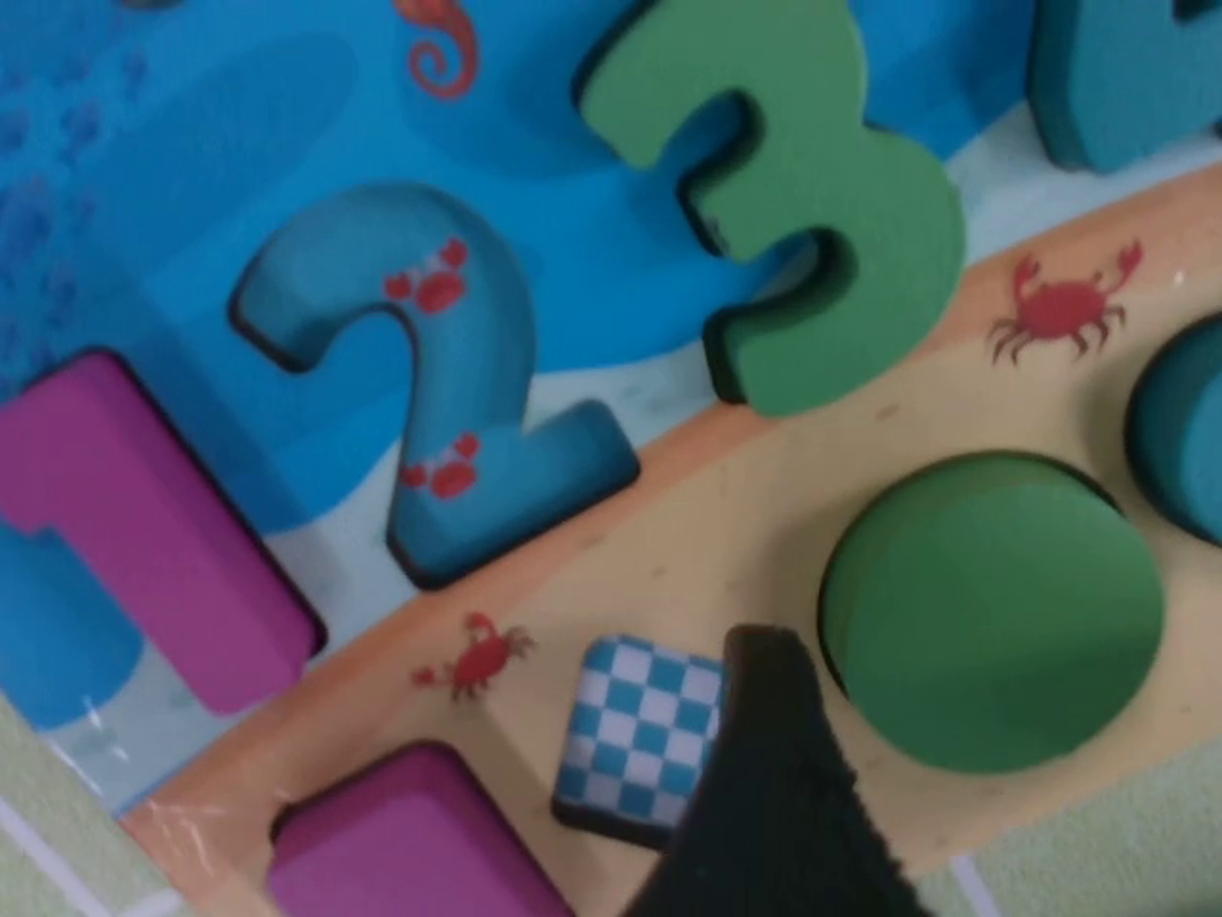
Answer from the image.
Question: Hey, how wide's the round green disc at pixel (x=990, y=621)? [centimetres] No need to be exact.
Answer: 3cm

